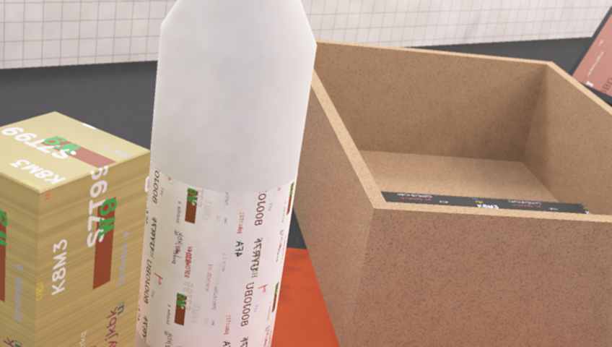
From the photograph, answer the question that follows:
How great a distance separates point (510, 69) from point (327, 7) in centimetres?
40.9

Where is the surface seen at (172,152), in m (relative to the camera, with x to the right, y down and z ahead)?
(-0.074, -0.012, 0.514)

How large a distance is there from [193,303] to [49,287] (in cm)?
11.7

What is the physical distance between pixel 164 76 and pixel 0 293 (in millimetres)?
144

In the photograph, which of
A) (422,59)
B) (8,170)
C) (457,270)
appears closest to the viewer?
(8,170)

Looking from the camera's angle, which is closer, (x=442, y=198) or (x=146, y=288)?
(x=146, y=288)

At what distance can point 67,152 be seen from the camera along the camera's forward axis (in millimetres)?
457

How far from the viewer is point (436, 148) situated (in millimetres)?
1035

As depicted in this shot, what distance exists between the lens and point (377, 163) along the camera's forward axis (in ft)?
3.254

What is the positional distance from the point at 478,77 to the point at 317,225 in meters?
0.335

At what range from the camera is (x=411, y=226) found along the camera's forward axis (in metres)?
0.616

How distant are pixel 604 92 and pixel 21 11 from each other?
793 millimetres

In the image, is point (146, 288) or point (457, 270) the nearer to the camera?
point (146, 288)

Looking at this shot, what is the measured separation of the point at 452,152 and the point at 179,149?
580mm

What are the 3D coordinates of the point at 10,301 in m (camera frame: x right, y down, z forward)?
(-0.142, 0.061, 0.447)

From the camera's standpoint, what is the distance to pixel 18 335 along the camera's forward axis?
451 mm

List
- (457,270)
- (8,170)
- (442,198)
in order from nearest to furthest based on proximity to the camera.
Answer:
1. (8,170)
2. (457,270)
3. (442,198)

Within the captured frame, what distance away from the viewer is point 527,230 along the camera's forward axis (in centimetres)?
63.3

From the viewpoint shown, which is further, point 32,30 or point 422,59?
point 32,30

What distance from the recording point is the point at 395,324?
0.647 metres

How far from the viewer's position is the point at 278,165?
521mm

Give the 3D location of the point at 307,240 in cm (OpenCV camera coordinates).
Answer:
(0.2, 5.7, 79.8)

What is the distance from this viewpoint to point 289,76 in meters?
0.499
